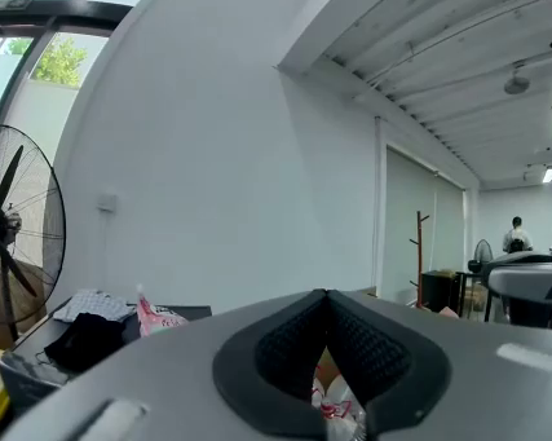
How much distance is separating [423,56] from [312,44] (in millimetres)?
911

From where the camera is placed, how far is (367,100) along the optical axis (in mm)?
1425

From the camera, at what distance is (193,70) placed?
0.96 meters

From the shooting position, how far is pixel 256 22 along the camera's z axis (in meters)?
1.06

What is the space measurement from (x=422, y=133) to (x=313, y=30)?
1.85 m

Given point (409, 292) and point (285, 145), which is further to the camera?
point (409, 292)

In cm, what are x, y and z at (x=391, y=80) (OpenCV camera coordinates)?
(98.8, -127.4, 129.0)

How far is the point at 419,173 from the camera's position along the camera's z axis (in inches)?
82.20

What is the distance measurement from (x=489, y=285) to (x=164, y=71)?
4.830 feet

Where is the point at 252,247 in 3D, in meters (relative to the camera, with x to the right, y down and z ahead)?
(-0.136, 0.157, 1.151)

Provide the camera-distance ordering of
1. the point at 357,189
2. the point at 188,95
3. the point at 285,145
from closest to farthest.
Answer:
1. the point at 188,95
2. the point at 285,145
3. the point at 357,189

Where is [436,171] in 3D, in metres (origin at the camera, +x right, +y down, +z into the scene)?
(2.468, -0.738, 2.315)

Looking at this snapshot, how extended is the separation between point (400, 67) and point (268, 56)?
109.1 cm

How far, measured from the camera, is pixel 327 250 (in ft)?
4.44

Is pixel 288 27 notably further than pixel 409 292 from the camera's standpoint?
No

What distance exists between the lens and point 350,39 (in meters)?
1.00

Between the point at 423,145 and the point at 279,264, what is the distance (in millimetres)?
2188

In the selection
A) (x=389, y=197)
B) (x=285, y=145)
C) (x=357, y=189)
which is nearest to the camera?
(x=285, y=145)

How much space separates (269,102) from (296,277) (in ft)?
3.79

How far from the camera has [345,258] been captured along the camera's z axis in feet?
4.68

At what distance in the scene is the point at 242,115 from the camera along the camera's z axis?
109.6 cm

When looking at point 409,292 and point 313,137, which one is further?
point 409,292

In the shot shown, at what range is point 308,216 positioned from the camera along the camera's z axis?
1288 mm
